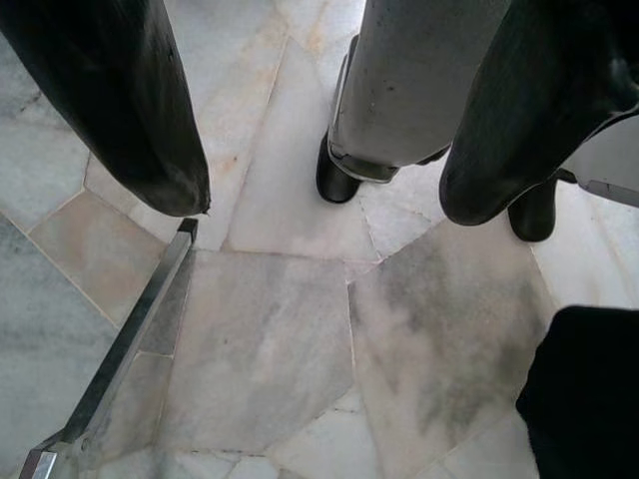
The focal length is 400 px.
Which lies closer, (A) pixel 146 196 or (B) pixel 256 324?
(A) pixel 146 196

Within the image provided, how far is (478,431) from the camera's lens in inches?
24.29

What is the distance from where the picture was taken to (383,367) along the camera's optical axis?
61.4 cm

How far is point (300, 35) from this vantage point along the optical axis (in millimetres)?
617

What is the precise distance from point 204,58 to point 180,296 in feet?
1.213

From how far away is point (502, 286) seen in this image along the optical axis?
620mm

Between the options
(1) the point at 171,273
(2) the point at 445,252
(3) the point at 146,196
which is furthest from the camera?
(2) the point at 445,252

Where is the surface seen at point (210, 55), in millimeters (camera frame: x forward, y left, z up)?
(610, 167, 296)

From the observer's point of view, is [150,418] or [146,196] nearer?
[146,196]

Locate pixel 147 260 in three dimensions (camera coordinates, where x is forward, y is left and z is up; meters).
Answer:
(0.602, 0.260, -0.022)

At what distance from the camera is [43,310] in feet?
1.962

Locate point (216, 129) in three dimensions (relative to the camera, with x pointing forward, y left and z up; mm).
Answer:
(608, 156, 180)

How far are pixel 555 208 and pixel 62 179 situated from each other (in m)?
0.760

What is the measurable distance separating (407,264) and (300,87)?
12.67 inches

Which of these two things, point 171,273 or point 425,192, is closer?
point 171,273

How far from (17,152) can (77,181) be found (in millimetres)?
101

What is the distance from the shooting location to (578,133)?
72 millimetres

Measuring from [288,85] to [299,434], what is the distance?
0.539 metres

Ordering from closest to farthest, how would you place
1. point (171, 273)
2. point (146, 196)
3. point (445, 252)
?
1. point (146, 196)
2. point (171, 273)
3. point (445, 252)

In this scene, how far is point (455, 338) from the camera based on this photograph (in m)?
0.618

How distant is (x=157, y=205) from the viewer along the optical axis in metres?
0.089

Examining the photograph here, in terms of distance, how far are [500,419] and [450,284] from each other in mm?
227

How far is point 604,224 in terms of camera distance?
62.3cm
